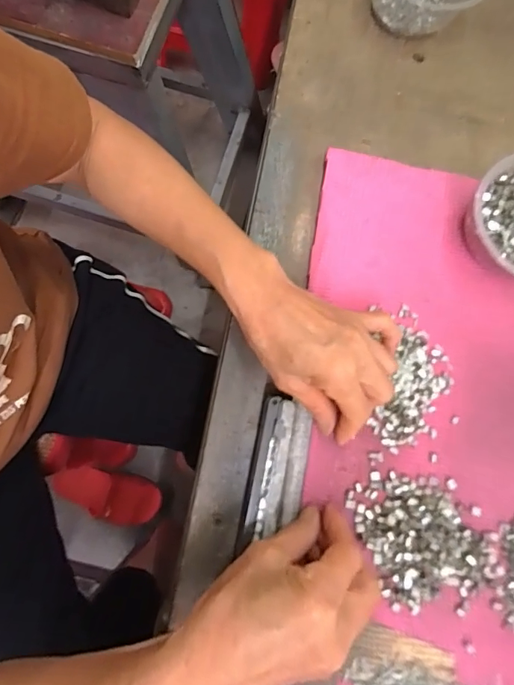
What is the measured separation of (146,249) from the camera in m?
1.064

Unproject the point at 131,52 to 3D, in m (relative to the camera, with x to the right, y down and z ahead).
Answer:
(-0.142, -0.331, 0.421)

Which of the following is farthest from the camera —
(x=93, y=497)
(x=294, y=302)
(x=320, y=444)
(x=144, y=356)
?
(x=93, y=497)

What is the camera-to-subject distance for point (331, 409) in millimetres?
357

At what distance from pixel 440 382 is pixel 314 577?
178mm

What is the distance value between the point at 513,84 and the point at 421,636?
49.1cm

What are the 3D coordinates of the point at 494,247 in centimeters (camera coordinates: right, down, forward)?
(18.7, -8.2, 35.8)

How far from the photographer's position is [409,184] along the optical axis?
0.394m

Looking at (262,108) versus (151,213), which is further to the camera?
(262,108)

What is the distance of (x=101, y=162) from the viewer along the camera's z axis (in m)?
0.318

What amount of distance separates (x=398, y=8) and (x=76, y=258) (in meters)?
0.463

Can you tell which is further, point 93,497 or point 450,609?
point 93,497

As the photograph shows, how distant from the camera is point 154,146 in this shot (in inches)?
13.17

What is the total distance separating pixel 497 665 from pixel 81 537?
823 mm

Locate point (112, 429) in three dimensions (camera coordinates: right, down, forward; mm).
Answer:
(-192, 100, 605)

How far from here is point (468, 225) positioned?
0.379m

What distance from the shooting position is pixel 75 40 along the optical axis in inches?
16.26

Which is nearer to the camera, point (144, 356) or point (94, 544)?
point (144, 356)

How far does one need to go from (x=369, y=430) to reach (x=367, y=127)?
10.87 inches

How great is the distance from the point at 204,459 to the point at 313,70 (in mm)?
379

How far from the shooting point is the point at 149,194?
1.044 ft

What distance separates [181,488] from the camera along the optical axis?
107.0 cm

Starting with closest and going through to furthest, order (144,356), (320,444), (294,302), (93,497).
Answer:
1. (294,302)
2. (320,444)
3. (144,356)
4. (93,497)
